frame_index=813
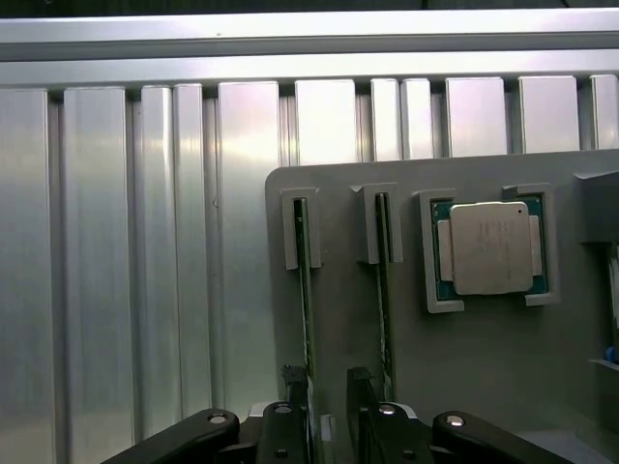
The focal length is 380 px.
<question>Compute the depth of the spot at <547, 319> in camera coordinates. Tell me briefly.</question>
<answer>That's 191 mm.</answer>
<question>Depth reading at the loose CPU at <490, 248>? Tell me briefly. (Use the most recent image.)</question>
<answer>The depth is 176 mm.</answer>
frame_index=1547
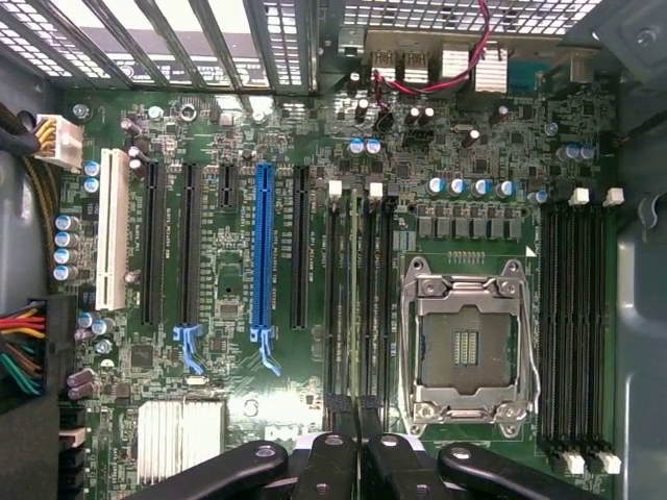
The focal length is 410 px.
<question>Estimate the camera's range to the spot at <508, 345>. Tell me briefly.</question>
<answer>Approximately 236 mm.</answer>
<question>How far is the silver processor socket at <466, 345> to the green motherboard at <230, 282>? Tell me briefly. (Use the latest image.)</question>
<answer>Roughly 139 mm.</answer>
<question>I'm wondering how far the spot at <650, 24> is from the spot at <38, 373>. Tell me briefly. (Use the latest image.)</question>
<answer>Somewhere around 325 mm.</answer>
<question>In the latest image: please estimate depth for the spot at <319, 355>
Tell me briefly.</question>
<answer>Estimated at 233 mm.</answer>
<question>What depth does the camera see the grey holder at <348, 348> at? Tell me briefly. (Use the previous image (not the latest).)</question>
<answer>Close to 187 mm.</answer>
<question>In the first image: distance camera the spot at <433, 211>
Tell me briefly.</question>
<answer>Approximately 181 mm.</answer>
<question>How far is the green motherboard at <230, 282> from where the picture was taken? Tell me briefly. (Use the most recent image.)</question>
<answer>233 mm.</answer>
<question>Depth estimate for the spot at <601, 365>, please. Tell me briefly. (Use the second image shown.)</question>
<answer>Roughly 237 mm.</answer>
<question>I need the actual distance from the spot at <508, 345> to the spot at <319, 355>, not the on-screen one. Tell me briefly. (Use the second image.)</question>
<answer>Somewhere around 109 mm.</answer>
